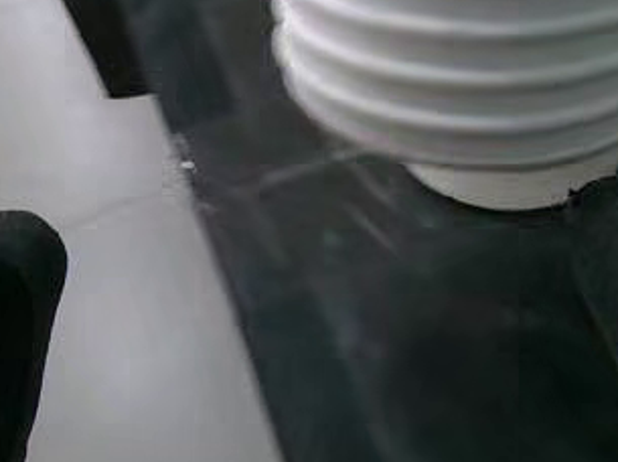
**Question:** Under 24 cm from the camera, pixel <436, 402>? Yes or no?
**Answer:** Yes.

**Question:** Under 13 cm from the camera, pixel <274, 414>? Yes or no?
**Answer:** No.

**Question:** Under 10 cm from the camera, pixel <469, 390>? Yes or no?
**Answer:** No.

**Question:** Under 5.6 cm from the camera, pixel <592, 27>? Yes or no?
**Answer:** No.

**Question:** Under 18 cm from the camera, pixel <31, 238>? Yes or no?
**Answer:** Yes.

